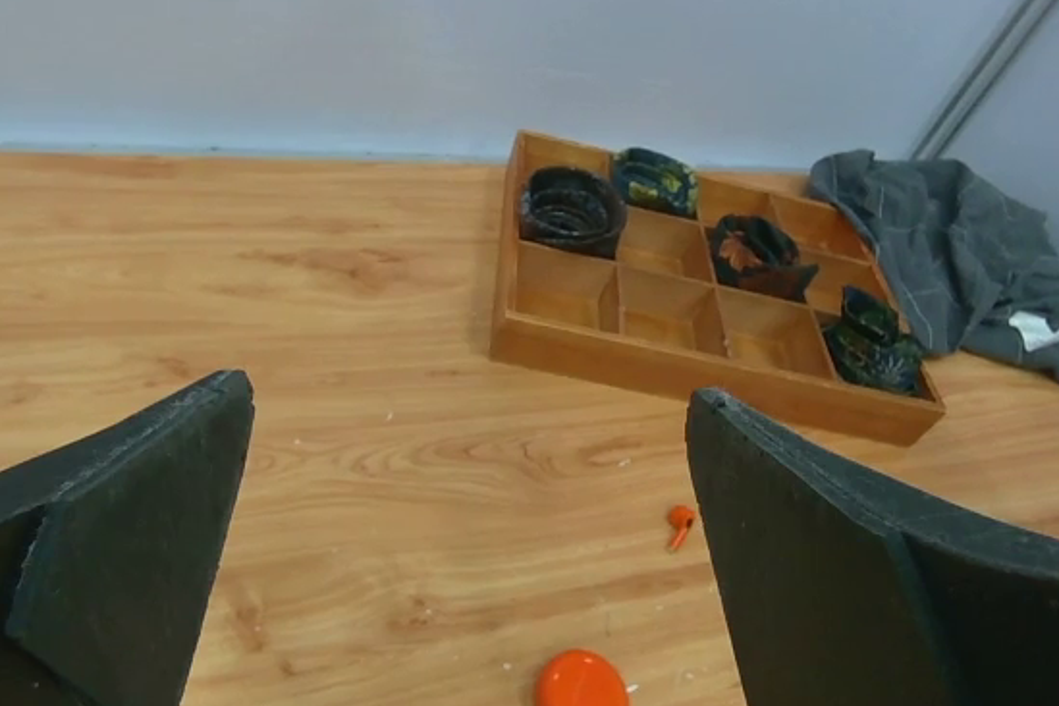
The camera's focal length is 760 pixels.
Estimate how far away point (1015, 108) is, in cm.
85.6
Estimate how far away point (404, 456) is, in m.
0.49
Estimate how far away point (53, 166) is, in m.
0.62
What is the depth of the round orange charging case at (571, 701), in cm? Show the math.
Actual span ≈ 4.8 cm
Opposite edges: (537, 701), (627, 701)
Span in the image = 627 - 537 = 90 px
Distance = focal length · actual span / span in the image = 760 · 4.8 / 90 = 40.5 cm
